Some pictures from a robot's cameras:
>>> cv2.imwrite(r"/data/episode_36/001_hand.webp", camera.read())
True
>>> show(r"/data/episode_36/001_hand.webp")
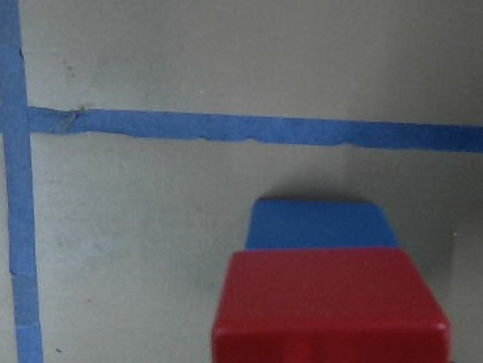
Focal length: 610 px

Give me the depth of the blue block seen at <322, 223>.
20.5 cm
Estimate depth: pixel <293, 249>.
17.6 cm
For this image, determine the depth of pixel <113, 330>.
24.9 cm
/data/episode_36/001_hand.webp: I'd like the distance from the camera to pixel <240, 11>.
21.2 cm
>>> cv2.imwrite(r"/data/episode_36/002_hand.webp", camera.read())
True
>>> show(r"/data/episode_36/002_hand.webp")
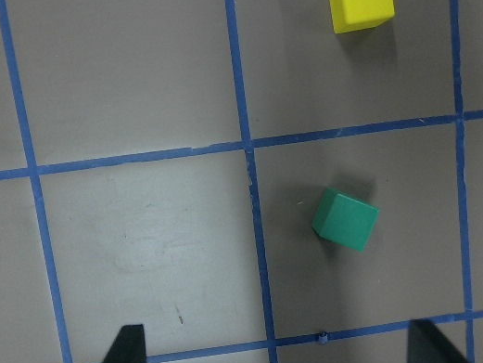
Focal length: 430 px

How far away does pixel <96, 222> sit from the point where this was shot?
48.6 cm
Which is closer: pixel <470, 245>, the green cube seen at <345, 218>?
the green cube seen at <345, 218>
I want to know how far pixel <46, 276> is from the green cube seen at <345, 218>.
34.0 cm
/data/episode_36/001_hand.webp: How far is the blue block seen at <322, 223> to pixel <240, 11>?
7.9 cm
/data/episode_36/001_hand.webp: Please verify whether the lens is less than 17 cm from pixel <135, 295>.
no
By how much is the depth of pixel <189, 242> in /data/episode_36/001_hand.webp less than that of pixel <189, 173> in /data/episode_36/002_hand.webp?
24.2 cm
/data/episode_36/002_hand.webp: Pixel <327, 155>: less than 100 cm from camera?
yes
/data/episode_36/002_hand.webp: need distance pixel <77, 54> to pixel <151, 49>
7.7 cm
